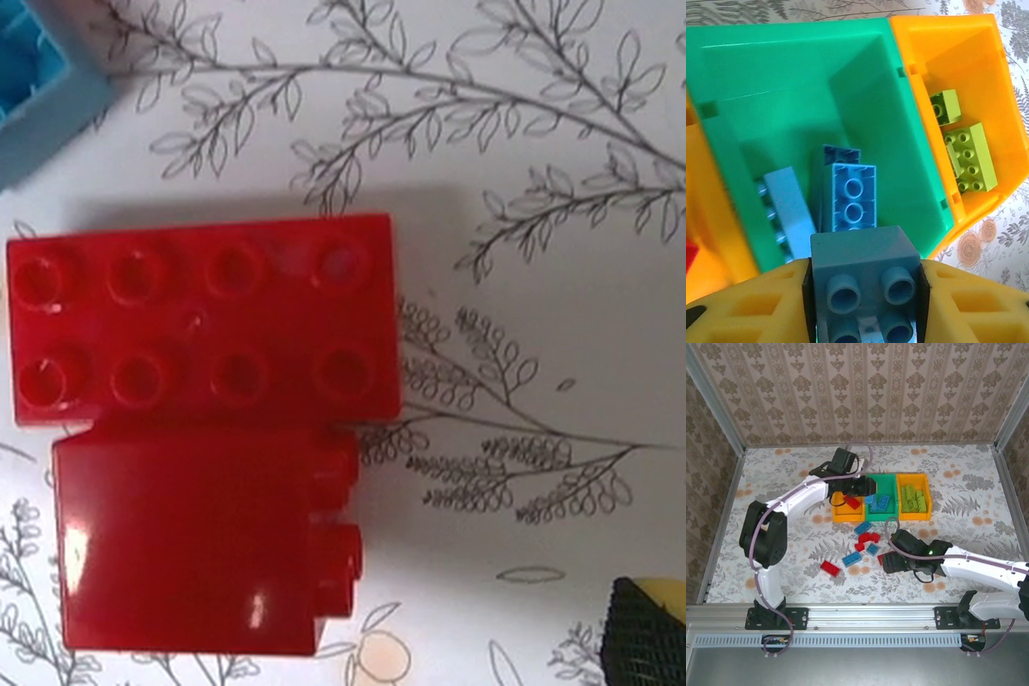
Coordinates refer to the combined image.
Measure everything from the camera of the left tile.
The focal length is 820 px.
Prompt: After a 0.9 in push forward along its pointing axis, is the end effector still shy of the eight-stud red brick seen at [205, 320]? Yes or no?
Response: yes

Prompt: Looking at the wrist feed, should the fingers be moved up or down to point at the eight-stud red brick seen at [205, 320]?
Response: Up, in the image.

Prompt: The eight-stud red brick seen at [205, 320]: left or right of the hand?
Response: It's left for the eight-stud red brick seen at [205, 320].

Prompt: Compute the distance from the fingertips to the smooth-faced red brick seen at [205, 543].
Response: I'd put it at 1.1 in.

